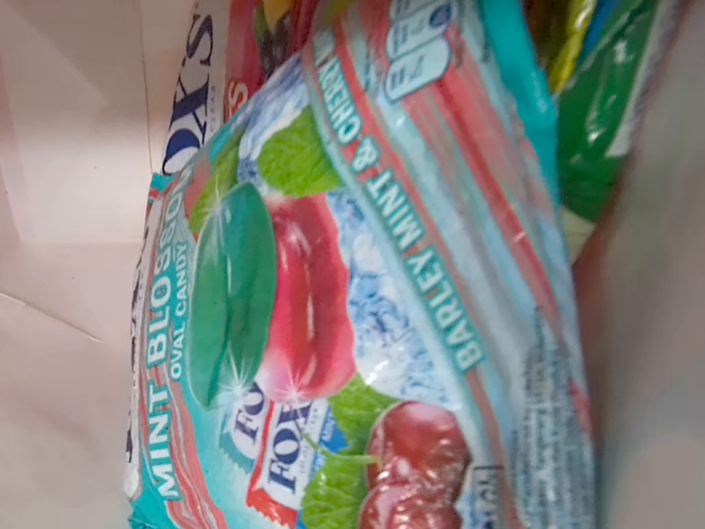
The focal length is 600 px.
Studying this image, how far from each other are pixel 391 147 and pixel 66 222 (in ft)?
0.689

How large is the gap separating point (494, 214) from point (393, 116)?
1.05 inches

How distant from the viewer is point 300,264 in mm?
137

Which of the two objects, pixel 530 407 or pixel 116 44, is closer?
pixel 530 407

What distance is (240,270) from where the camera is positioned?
0.147 metres

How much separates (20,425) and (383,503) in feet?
0.583

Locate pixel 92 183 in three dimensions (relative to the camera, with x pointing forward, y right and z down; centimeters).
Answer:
(27.4, -12.2, -3.8)

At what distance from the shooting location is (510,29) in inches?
4.97

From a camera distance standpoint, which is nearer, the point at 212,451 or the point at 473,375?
the point at 473,375

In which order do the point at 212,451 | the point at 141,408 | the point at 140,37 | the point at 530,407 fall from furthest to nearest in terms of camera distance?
1. the point at 140,37
2. the point at 141,408
3. the point at 212,451
4. the point at 530,407

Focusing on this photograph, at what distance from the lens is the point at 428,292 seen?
0.126 metres

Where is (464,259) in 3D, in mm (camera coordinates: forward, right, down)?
(125, 19, 0)

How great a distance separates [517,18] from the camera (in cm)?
12.7

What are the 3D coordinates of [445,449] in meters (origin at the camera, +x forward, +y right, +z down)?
(0.125, 0.018, 0.035)

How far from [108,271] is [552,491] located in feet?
0.739

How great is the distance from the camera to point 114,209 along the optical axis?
28.1 cm

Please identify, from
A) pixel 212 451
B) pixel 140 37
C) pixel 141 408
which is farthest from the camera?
pixel 140 37

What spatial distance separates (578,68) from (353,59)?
0.132 feet

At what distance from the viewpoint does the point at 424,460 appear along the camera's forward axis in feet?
0.411

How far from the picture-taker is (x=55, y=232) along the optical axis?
282 millimetres

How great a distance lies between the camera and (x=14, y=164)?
264mm

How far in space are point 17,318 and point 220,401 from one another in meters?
0.171

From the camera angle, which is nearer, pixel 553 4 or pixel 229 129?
pixel 553 4
